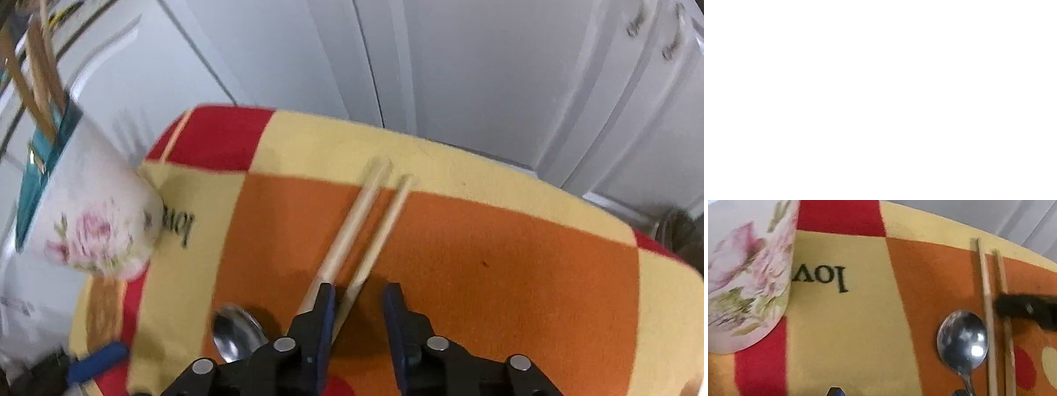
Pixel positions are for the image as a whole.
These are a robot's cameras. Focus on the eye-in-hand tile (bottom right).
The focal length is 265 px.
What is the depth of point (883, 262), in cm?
20.5
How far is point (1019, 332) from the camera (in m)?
0.206
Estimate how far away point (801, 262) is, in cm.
18.8
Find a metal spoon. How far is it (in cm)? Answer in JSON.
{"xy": [963, 345], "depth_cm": 16.4}
